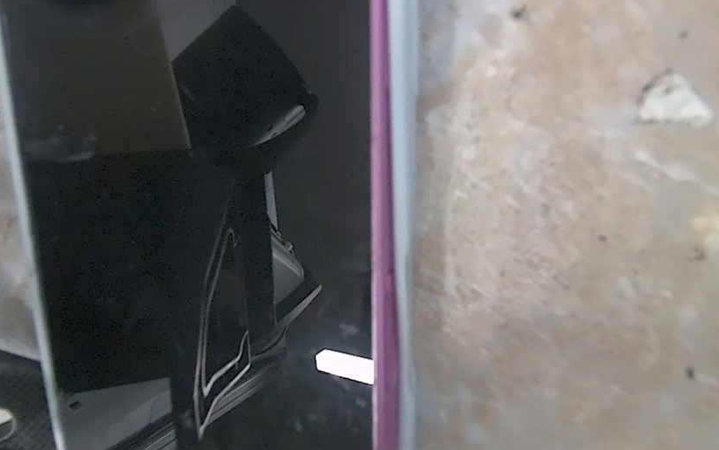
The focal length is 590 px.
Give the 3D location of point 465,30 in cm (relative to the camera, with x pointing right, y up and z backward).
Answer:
(1.5, 2.6, -8.6)

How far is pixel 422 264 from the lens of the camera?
9.7cm

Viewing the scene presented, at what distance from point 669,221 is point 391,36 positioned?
47mm

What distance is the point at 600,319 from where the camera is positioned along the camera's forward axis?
89 mm

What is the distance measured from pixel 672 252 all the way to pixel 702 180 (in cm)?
1.0

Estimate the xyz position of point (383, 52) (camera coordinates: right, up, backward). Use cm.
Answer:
(0.3, 2.4, -8.8)

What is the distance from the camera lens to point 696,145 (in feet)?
0.261

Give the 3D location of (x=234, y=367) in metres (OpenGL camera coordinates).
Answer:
(-0.022, -0.024, -0.104)

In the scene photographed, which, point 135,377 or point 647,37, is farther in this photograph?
point 135,377

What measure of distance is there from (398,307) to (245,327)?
0.027 metres

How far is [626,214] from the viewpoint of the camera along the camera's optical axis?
0.277ft

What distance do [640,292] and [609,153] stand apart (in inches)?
0.78

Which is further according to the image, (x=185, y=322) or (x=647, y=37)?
(x=185, y=322)

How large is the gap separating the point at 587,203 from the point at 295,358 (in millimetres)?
54

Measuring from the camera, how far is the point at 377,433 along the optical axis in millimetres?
100

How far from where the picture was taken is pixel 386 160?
0.092 m

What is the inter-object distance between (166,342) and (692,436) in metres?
0.086

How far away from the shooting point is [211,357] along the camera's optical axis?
4.08 inches

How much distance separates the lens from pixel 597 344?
0.296 feet

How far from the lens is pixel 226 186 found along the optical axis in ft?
0.315
